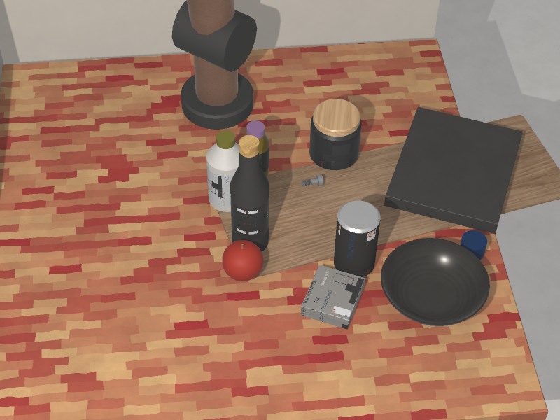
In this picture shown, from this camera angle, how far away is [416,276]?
1.781 m

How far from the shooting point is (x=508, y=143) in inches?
76.49

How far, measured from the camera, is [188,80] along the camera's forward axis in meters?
2.030

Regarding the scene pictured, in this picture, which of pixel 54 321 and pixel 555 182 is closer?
pixel 54 321

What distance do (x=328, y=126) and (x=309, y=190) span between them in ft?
0.384

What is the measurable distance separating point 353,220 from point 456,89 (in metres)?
1.437

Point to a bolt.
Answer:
[314, 181]

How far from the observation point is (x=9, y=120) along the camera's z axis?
6.584ft

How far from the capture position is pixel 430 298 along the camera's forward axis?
1754mm

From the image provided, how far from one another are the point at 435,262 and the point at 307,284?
20.8 centimetres

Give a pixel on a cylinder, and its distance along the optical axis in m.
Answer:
[474,243], 1.795 m

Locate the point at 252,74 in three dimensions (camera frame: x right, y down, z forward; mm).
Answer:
(-52, -254, 2094)

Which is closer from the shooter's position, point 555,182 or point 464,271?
point 464,271

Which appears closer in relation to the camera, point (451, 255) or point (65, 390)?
point (65, 390)

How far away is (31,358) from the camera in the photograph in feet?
5.501

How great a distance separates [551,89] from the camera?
304.8cm

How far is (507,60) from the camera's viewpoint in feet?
10.246

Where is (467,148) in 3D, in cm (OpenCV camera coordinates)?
(32.6, -10.7, 193.5)

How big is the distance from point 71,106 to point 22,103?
0.301 ft
